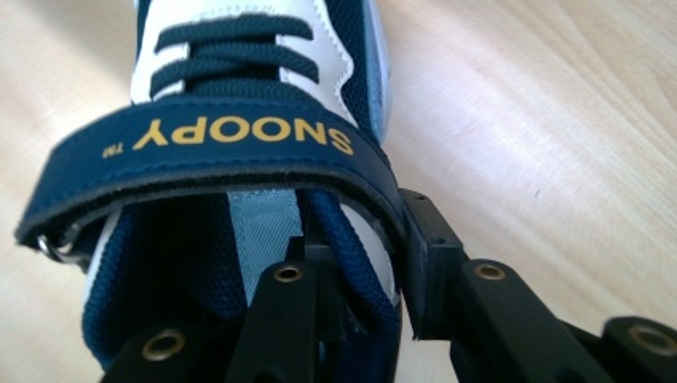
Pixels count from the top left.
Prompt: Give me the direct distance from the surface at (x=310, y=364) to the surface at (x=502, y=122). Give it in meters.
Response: around 0.170 meters

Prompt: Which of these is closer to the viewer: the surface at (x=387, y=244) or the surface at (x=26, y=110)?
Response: the surface at (x=387, y=244)

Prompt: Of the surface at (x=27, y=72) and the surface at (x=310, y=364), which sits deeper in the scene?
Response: the surface at (x=27, y=72)

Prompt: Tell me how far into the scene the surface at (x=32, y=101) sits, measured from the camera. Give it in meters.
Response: around 0.189 meters

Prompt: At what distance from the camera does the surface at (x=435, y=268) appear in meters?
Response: around 0.074 meters

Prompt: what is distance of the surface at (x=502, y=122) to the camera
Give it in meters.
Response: around 0.180 meters

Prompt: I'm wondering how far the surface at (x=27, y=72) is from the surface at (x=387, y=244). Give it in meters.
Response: around 0.226 meters

